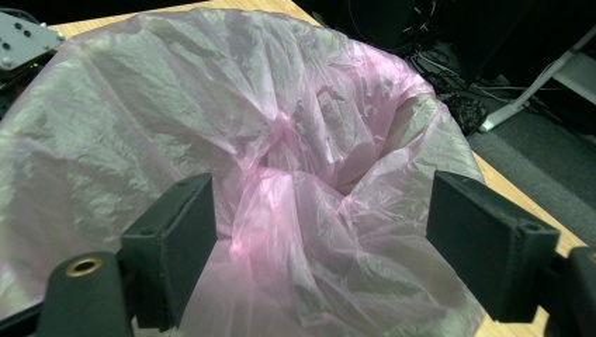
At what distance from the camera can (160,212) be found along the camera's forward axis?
6.9 centimetres

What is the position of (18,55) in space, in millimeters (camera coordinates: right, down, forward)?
(-234, -95, 256)

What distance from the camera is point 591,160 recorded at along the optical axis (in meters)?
1.60

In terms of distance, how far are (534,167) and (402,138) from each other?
5.616 feet

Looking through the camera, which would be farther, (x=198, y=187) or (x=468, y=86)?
(x=468, y=86)

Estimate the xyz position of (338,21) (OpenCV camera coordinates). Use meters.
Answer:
(0.222, -0.803, 1.666)

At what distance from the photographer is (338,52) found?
19.4 cm

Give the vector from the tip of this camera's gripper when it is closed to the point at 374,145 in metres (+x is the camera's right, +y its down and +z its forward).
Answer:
(0.040, -0.021, 0.083)

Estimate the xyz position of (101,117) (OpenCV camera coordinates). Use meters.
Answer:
(-0.094, -0.025, 0.146)

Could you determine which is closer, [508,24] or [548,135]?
[508,24]

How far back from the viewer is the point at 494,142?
1.55 m

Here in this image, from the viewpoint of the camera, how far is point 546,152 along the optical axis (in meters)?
1.58

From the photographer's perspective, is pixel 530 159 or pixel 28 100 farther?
pixel 530 159

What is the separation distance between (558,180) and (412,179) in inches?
70.06

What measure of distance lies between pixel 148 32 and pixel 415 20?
1.83 metres

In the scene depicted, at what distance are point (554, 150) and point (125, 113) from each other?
2.04 meters

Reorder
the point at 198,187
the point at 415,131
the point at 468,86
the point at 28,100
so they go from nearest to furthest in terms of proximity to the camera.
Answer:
the point at 198,187 < the point at 28,100 < the point at 415,131 < the point at 468,86

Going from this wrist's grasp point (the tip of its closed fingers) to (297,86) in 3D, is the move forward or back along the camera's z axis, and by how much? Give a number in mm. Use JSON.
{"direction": "forward", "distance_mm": 73}

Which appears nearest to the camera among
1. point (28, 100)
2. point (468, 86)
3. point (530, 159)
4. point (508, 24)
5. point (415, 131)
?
point (28, 100)

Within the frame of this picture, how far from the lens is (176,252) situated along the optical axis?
0.210ft

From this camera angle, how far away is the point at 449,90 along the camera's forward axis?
1.67m

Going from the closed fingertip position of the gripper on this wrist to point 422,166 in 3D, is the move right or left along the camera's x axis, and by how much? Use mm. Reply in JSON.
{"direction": "right", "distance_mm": 57}

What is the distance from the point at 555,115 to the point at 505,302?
2.24m

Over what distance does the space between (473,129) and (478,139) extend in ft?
0.24

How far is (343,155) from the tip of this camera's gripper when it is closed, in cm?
8.0

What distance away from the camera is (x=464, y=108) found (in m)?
1.50

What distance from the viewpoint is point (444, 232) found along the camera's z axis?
3.53 inches
